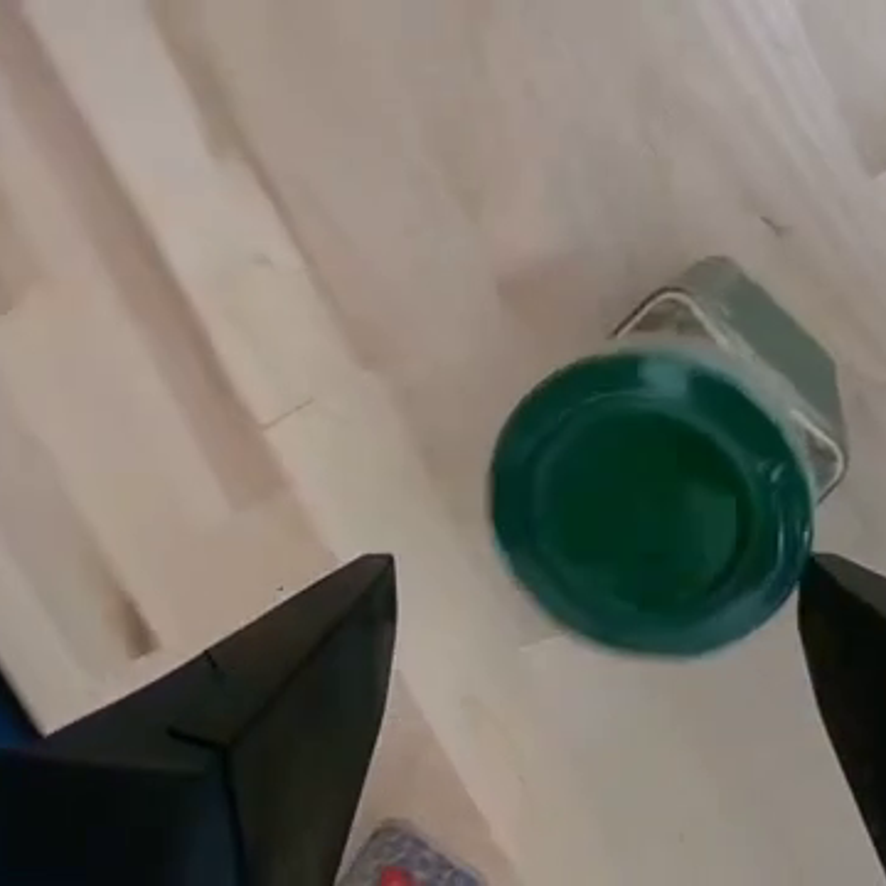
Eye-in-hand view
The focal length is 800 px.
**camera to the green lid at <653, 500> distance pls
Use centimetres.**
Approx. 10.3 cm

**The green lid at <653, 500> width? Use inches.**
Approx. 1.7 in

